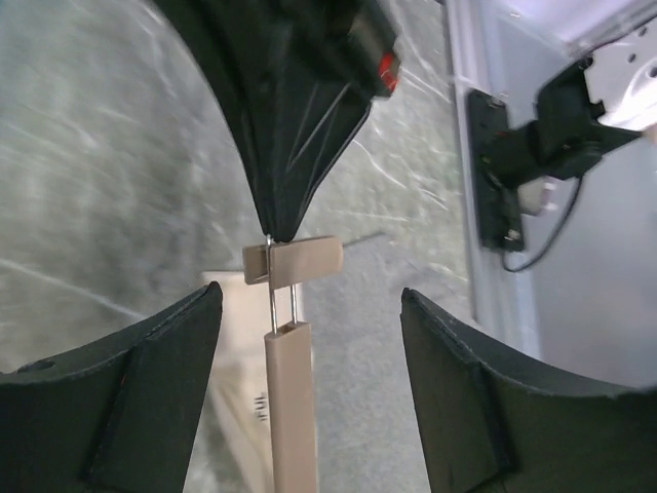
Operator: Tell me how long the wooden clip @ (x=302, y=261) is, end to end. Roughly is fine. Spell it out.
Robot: fifty-four millimetres
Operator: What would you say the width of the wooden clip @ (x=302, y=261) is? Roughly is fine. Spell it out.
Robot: twenty-one millimetres
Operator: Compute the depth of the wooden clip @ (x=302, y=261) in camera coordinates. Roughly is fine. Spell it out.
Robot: two hundred two millimetres
